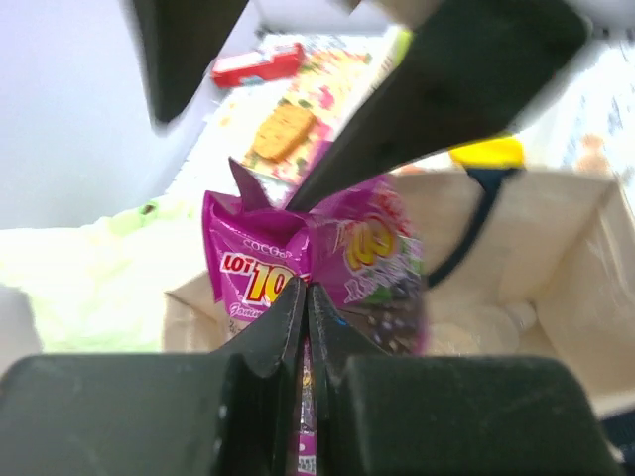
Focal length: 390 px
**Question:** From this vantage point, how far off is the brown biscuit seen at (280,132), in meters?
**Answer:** 0.653 meters

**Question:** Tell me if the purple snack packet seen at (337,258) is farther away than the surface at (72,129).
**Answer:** No

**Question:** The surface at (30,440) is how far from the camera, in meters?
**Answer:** 0.029 meters

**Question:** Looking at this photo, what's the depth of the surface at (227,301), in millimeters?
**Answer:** 154 millimeters

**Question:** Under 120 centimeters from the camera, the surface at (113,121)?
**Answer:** Yes

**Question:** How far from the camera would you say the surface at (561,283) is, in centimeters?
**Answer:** 33.3 centimeters

